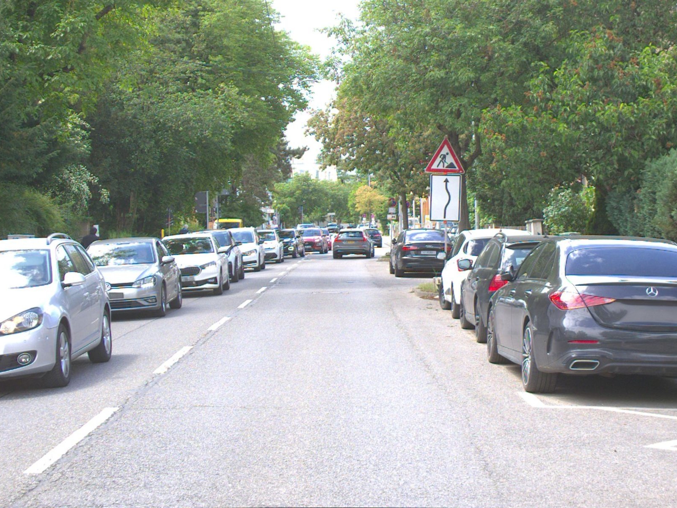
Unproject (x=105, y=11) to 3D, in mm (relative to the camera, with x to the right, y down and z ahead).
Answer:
(-6151, -6334, 38108)

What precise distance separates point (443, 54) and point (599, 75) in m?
3.89

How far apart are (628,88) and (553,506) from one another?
18.9 meters

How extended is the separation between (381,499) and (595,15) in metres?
22.7

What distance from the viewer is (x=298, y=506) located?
7.96 metres

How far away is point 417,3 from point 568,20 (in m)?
3.06

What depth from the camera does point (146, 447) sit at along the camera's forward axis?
10020mm

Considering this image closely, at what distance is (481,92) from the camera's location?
2933 cm

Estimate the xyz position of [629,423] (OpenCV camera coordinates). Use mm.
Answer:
(2304, 1333, 11487)

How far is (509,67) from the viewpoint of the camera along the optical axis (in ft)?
92.4

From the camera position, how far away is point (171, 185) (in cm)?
6702

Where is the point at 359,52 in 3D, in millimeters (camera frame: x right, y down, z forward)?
(441, -4340, 31387)

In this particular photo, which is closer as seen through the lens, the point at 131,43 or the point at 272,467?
the point at 272,467

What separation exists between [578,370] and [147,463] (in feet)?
14.6

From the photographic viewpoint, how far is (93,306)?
15.2 meters

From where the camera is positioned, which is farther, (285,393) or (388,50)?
(388,50)

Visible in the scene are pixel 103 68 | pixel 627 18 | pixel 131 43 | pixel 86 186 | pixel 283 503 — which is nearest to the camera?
pixel 283 503

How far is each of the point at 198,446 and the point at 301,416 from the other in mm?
1759

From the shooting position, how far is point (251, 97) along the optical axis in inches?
2571

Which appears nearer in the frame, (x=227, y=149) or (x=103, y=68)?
(x=103, y=68)

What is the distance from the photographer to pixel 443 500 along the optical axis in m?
8.19

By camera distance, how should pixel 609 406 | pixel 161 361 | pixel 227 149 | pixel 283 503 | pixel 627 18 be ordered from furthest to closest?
1. pixel 227 149
2. pixel 627 18
3. pixel 161 361
4. pixel 609 406
5. pixel 283 503

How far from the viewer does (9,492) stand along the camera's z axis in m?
8.51
